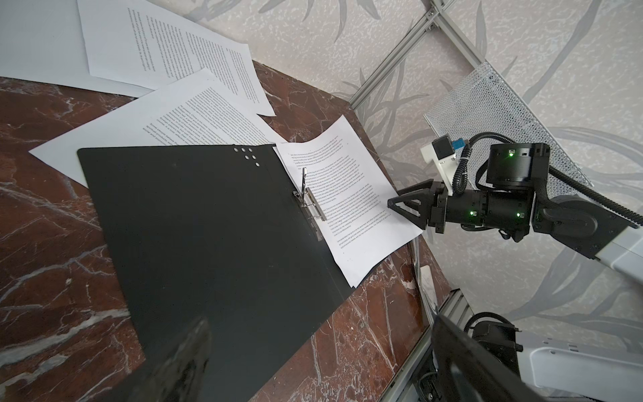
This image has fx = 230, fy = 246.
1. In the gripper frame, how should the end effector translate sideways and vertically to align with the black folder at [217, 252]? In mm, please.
128 millimetres left and 96 millimetres down
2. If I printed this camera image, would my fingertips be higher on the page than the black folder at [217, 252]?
No
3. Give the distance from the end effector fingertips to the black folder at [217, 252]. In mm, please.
Approximately 233 millimetres
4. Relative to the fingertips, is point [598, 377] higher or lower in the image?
Lower
